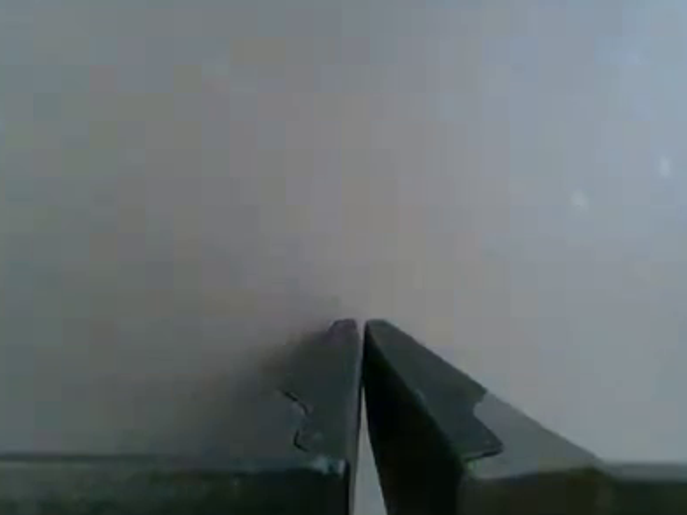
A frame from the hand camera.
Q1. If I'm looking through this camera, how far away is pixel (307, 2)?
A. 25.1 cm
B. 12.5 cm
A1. B

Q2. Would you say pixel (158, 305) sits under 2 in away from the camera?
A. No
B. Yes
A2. A

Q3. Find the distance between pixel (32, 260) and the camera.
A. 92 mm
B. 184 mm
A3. A

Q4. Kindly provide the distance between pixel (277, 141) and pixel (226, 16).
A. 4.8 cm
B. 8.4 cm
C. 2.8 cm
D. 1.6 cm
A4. C

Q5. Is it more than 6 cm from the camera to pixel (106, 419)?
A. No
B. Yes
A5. B

